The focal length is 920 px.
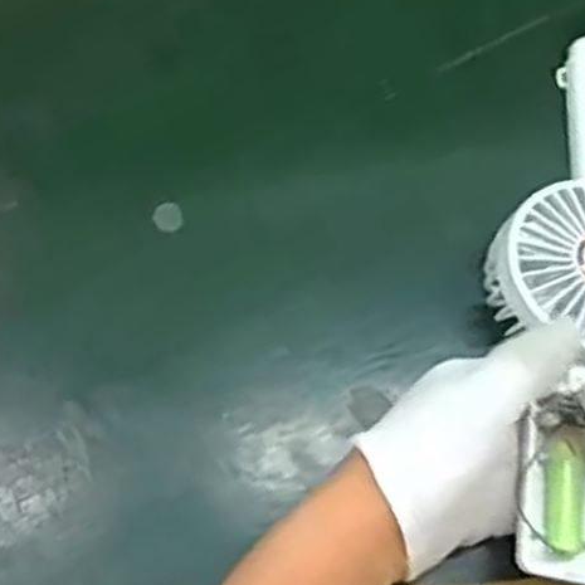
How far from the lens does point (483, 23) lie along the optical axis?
0.546 metres

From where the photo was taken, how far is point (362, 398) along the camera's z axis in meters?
0.472

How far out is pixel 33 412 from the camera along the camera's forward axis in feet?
1.515

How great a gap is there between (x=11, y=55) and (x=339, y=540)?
323 mm

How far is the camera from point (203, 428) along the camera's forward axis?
0.462m

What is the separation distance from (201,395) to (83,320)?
7.6 centimetres

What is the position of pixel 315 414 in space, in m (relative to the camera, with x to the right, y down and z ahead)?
(0.011, 0.062, 0.468)

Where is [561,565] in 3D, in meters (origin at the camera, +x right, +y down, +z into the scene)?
(0.116, 0.119, 0.413)

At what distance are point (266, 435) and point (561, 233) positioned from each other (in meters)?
0.171

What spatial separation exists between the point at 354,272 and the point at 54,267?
6.35 inches

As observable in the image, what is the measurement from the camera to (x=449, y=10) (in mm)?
539

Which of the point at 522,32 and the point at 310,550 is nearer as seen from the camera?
the point at 310,550

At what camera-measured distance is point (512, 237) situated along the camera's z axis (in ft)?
1.454

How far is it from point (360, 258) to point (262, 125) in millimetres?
96

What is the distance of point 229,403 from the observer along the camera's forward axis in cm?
46.8

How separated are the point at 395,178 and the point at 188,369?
15.7 centimetres

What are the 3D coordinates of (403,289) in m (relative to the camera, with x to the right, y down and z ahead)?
(0.057, -0.001, 0.494)

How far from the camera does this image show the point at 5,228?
0.495 m

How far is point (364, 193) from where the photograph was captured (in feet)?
1.690
